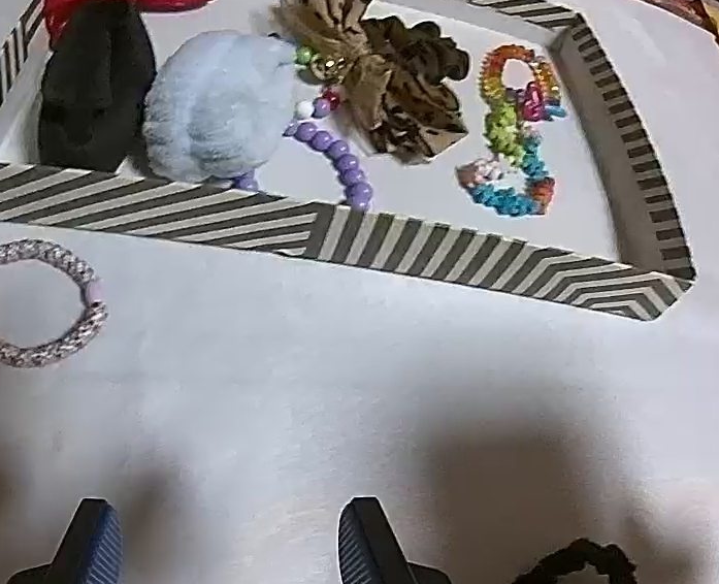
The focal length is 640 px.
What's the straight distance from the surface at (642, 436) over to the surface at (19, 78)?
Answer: About 33.4 centimetres.
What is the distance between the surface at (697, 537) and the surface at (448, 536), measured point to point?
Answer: About 12.9 centimetres.
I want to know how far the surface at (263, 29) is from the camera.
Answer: About 34.4 centimetres.
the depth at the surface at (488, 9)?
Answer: About 39.6 centimetres.
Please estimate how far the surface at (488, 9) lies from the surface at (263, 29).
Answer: About 15.7 centimetres.
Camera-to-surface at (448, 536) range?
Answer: About 21.4 centimetres.
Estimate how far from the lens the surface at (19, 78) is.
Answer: About 26.2 centimetres.
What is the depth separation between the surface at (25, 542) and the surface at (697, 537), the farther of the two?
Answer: About 7.1 centimetres.
